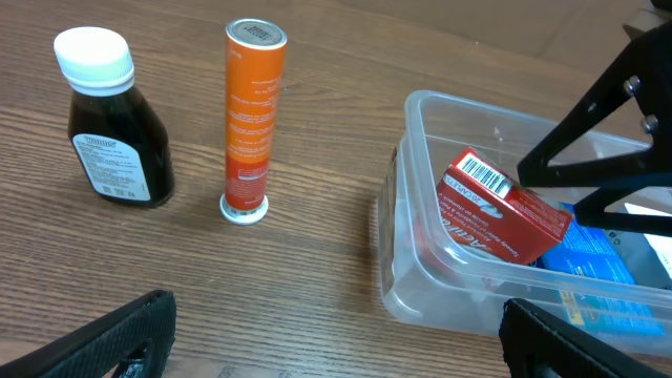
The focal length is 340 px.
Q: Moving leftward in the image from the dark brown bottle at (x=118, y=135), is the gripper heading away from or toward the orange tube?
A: Away from.
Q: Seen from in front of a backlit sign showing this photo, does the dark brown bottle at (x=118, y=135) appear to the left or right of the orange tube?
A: Left.
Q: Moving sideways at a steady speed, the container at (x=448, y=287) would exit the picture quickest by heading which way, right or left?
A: Right.
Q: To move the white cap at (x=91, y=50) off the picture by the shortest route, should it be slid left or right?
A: Left.
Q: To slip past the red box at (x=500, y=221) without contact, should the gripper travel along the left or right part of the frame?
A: Left.
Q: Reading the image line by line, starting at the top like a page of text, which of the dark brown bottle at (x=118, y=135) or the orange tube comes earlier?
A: The orange tube.
